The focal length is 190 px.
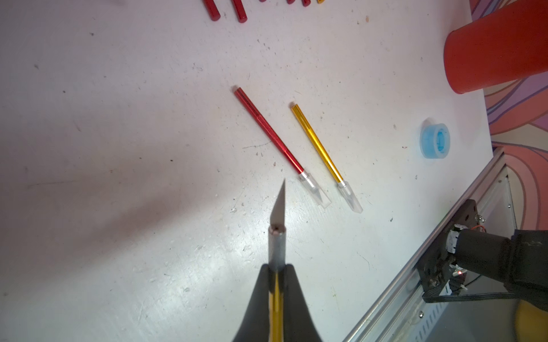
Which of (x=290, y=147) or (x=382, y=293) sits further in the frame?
(x=382, y=293)

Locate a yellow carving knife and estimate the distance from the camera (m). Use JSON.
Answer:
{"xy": [277, 243], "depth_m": 0.092}

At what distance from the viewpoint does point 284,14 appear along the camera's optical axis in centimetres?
18.9

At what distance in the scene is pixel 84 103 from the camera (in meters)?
0.12

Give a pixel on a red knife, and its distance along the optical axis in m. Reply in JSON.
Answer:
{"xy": [270, 133], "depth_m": 0.178}

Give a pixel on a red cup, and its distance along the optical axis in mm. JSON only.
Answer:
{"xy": [497, 44], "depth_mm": 273}

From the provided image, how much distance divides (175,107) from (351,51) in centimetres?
20.6

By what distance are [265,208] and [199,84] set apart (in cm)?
11.5

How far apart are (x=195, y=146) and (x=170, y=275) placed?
0.10m

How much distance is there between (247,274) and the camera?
0.17m

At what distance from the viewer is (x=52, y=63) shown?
0.386ft

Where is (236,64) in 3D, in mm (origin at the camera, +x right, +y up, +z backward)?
(-34, 85, -168)

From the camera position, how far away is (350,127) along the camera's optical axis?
0.753 feet

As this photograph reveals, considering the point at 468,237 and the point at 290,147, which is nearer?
the point at 290,147

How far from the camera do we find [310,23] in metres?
0.20

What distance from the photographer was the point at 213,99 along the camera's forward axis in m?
0.16

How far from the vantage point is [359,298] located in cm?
23.9

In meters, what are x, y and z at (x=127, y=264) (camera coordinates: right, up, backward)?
(-0.104, -0.064, -0.135)

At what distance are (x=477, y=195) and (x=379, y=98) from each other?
33.4cm

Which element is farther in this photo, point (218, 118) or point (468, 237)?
point (468, 237)
